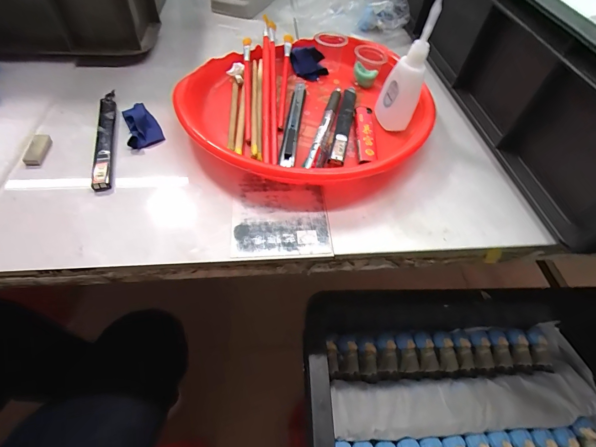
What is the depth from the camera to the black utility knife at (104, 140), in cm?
30.7
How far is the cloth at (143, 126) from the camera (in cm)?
32.0
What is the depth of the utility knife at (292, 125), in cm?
32.7
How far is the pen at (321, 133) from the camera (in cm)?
31.9
